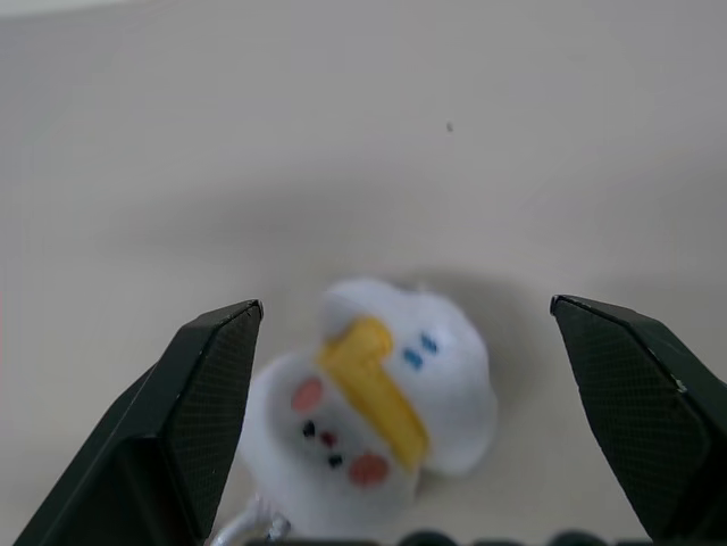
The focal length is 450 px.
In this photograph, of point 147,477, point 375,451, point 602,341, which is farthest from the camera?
point 375,451

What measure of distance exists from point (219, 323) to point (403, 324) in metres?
0.065

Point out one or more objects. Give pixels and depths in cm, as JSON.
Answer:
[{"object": "small white plush charm", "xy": [370, 410], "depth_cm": 12.1}]

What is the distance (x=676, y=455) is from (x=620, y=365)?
0.056 feet

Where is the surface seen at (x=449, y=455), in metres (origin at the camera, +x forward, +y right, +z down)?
(0.127, 0.026, 0.052)

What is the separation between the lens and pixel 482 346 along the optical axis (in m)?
0.131

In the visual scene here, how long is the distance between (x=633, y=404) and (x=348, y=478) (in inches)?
2.87

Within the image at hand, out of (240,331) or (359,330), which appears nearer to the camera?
(240,331)

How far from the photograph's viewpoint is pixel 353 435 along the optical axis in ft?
0.392

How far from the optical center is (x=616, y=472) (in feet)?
0.266

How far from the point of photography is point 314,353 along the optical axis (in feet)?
0.438

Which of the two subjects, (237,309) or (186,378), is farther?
(237,309)

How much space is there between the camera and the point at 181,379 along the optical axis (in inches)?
2.66

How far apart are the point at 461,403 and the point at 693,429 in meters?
0.068

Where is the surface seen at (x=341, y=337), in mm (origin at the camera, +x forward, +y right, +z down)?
(135, -5, 19)

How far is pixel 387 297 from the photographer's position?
13.8cm

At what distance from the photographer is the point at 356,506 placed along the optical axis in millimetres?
119

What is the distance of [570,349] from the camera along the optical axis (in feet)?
0.328
